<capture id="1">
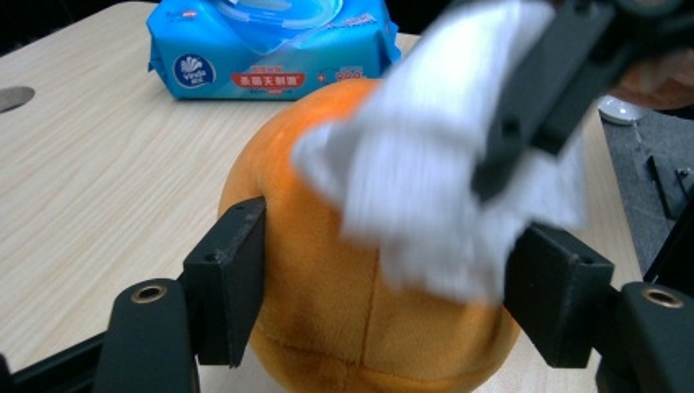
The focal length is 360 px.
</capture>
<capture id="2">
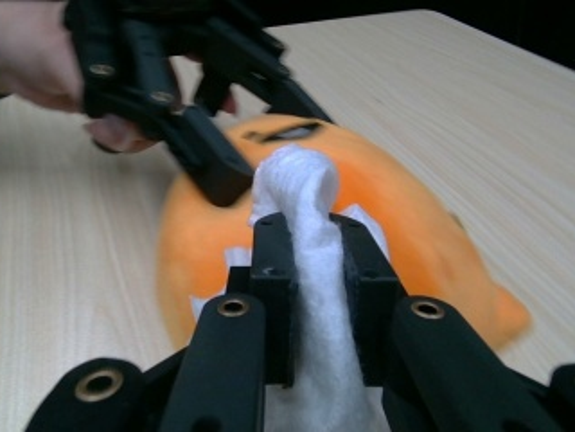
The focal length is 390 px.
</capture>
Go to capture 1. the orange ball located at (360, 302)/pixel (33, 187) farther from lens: pixel (33, 187)
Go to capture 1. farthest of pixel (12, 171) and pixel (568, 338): pixel (12, 171)
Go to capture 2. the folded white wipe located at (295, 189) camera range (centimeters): 10.2
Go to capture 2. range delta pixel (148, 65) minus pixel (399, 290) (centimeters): 7.6
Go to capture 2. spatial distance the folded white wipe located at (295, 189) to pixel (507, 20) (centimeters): 160.8
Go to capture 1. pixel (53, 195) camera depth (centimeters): 24.4
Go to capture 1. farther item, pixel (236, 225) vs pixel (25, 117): pixel (25, 117)
